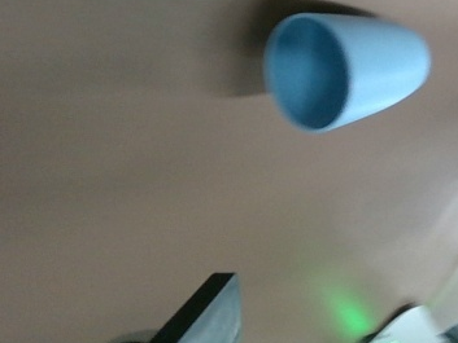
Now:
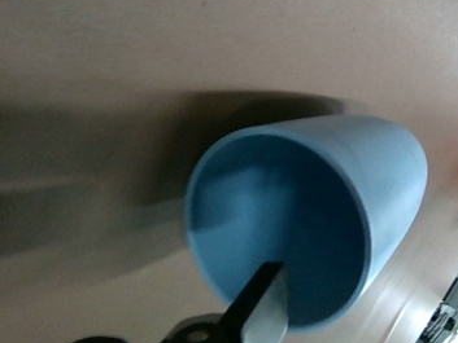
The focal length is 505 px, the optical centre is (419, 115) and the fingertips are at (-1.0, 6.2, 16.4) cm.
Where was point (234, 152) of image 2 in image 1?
[293, 28]
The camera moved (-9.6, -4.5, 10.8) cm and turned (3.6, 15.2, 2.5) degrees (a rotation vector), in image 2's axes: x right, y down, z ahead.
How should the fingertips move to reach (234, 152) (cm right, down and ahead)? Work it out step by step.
In image 1: (293, 28)
Lens distortion: small
Corrected for the turn = (293, 28) rotated by (-3.6, -15.2, -2.5) degrees = (135, 62)
Disparity in x = 135 - 234 = -99 px
Pixels from centre = 135 - 419 = -284 px
Depth = (focal length * move right - pixels from centre * move ahead) / disparity = (505 * (-9.6) - (-284) * 10.8) / (-99) = (-4848 - (-3067.2)) / (-99) = -1780.8 / (-99) = 18.0 cm
Right of the camera = (x - centre x) * depth / focal length = (234 - 419) * 18.0 / 505 = -6.6 cm
Down from the camera = (y - centre y) * depth / focal length = (152 - 115) * 18.0 / 505 = 1.3 cm
Offset = (right, down, depth) - fingertips = (-6.6, 1.3, 18.0) - (-1.0, 6.2, 16.4) = (-5.6, -4.9, 1.6) cm
Would the fingertips close on that exact spot? no
